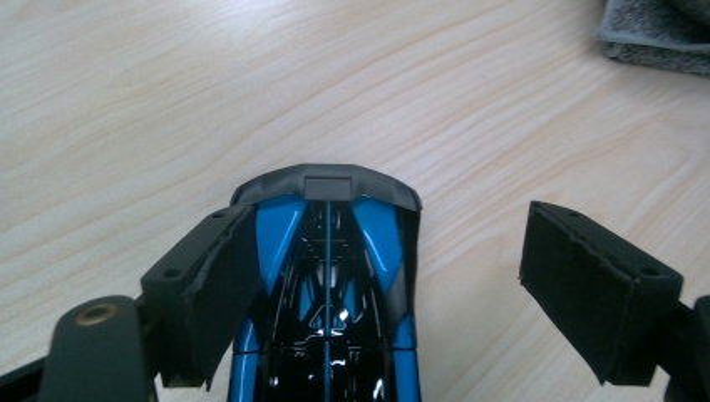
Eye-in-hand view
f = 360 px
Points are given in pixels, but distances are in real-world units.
The vector from the spot at x=252, y=369 to the spot at x=171, y=106 has a length of 5 inches.
The vector from the spot at x=283, y=196 to the spot at x=372, y=339 has a length of 2 inches.
The vector from the spot at x=620, y=69 to the spot at x=406, y=49 has a length of 5 inches.
The z-distance from the camera to the spot at x=171, y=106 is 7 inches.
By my estimate, the spot at x=252, y=369 is 4 inches from the camera.
By my estimate, the spot at x=406, y=49 is 8 inches from the camera.
